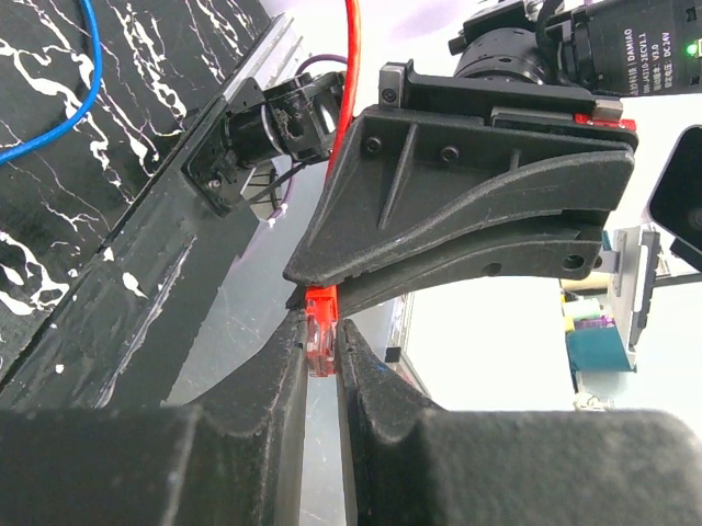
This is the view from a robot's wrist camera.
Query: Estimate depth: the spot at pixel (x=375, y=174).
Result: 17.9 centimetres
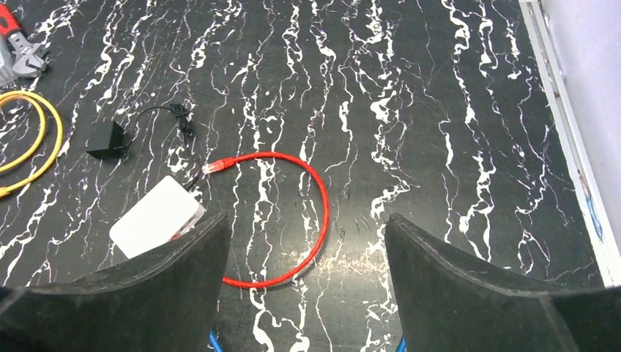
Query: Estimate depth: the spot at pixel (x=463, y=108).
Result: 45.3 centimetres
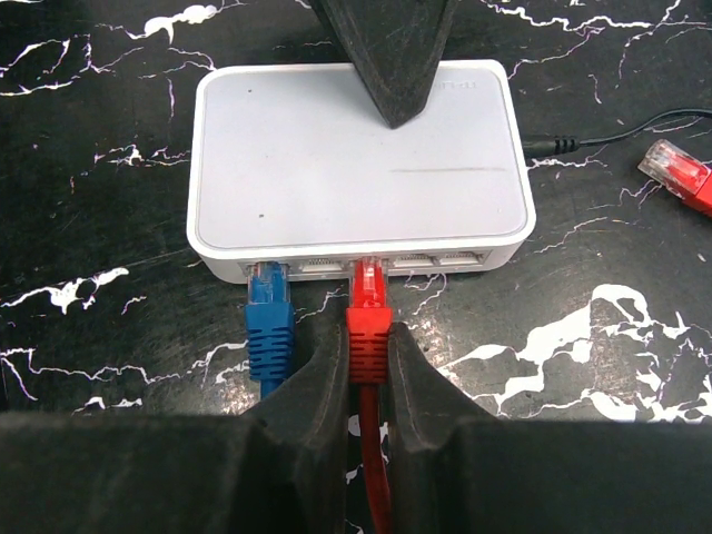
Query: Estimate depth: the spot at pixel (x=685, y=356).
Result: 16.2 centimetres
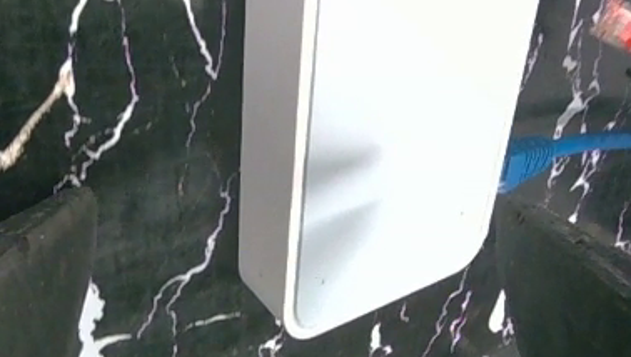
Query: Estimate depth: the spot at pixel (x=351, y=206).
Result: 16.7 centimetres
